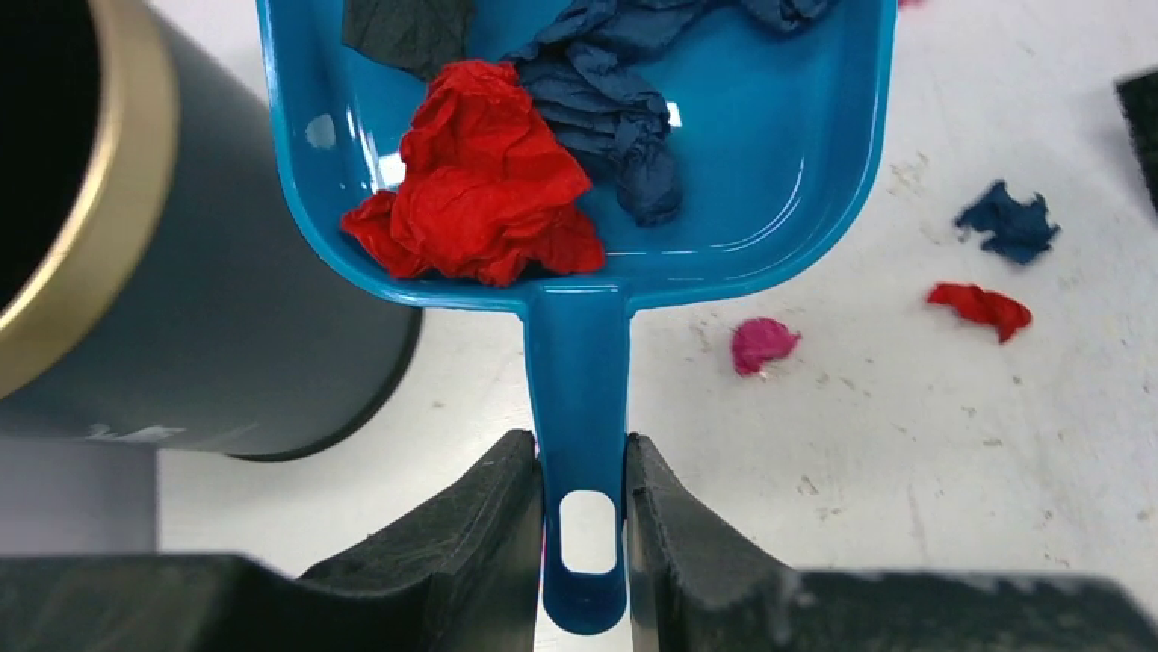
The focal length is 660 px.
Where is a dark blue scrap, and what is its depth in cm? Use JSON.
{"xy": [1015, 220], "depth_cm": 42.7}
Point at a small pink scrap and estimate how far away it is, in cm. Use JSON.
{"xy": [765, 341], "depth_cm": 43.2}
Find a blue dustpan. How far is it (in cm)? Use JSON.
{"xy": [774, 99], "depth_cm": 13.6}
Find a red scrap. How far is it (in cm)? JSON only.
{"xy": [481, 215], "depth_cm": 12.3}
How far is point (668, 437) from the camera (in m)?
0.453
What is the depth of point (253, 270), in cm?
31.3
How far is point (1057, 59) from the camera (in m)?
0.462
